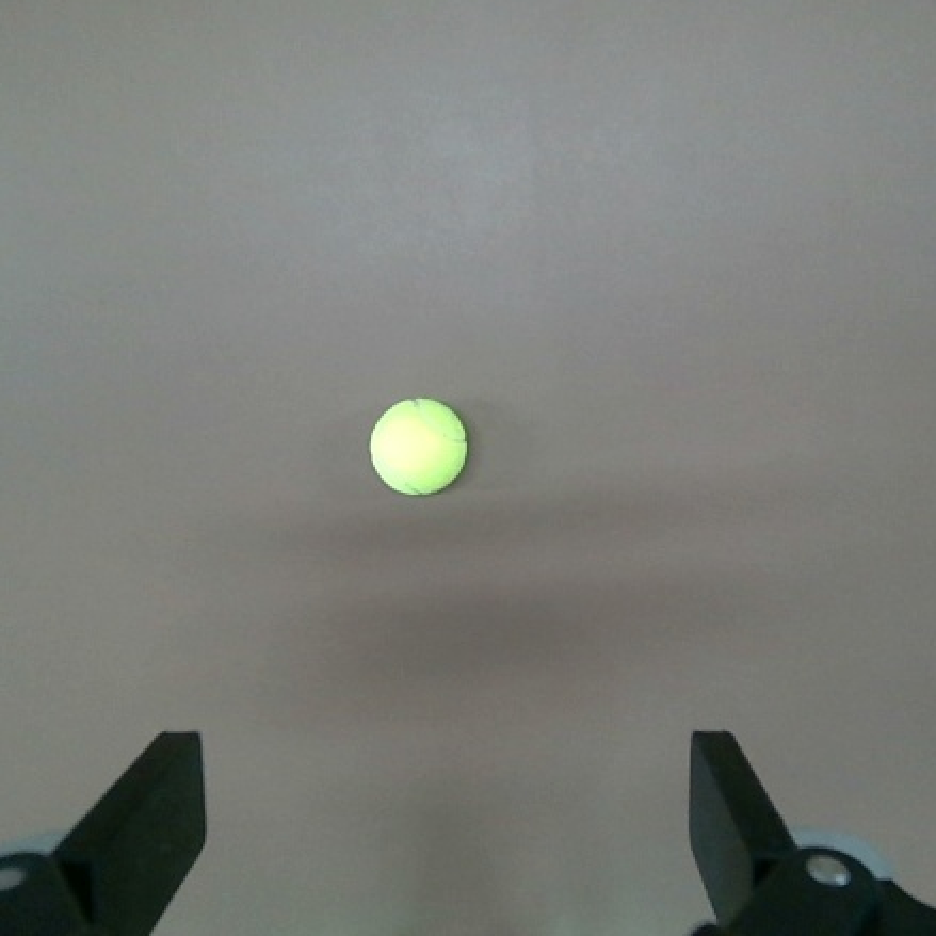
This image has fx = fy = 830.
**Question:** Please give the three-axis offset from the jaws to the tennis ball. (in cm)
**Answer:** 4.7 to the left, then 2.6 up, then 39.2 forward

